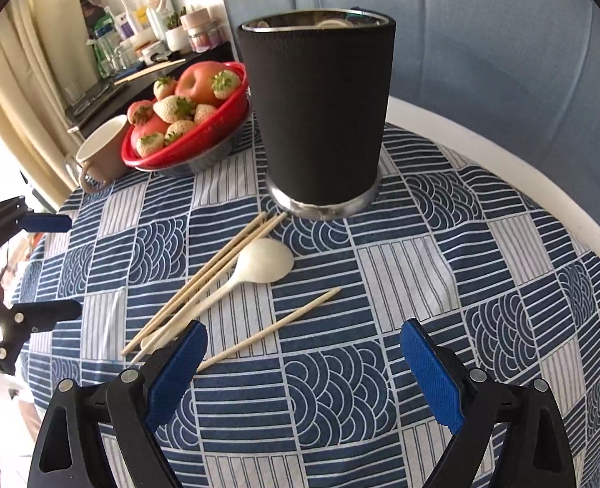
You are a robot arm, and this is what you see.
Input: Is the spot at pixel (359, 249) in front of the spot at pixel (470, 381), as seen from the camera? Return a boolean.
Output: false
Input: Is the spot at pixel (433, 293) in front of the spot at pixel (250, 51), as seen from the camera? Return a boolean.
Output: false
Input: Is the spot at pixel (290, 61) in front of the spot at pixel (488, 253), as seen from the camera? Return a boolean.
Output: true
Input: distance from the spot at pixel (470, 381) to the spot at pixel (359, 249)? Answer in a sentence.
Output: A string stretched from the spot at pixel (470, 381) to the spot at pixel (359, 249) would measure 152 mm.
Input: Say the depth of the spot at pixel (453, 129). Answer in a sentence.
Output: Relative to the camera, the spot at pixel (453, 129) sits at a depth of 284 mm.
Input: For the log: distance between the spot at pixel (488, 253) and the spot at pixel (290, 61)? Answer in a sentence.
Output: Going straight from the spot at pixel (488, 253) to the spot at pixel (290, 61) covers 224 mm.
